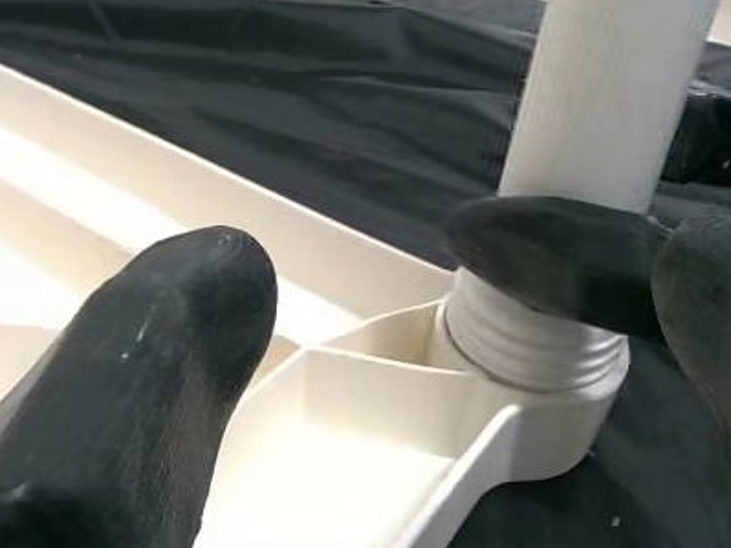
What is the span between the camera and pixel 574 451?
0.20m

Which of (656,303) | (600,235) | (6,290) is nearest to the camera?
(656,303)

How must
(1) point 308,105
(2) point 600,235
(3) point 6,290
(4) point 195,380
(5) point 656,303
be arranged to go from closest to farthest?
(4) point 195,380 → (5) point 656,303 → (2) point 600,235 → (3) point 6,290 → (1) point 308,105

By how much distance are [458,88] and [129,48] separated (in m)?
0.20

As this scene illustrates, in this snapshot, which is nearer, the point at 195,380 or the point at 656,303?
the point at 195,380

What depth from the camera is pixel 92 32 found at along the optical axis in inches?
17.76

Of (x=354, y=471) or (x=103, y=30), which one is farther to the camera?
(x=103, y=30)

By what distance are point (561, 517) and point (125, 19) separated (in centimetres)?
39.8

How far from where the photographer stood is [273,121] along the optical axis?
1.228ft

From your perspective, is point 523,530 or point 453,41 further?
point 453,41

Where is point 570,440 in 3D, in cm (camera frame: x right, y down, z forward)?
(5.4, 4.4, 19.6)

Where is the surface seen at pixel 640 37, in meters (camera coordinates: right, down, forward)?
(0.059, -0.051, 0.152)

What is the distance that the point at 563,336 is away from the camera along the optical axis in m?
0.18

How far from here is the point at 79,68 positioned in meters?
0.40

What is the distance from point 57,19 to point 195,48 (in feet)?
0.29

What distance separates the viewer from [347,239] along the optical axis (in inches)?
9.06

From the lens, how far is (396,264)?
22.3 cm

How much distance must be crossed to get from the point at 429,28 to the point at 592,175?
32.4cm

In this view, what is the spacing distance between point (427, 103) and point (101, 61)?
0.19 m

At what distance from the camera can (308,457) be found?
19.7 centimetres

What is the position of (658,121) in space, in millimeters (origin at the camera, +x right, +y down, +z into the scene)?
(67, -35, 163)

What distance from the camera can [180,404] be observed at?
69 mm

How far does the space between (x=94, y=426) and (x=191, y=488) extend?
0.064ft
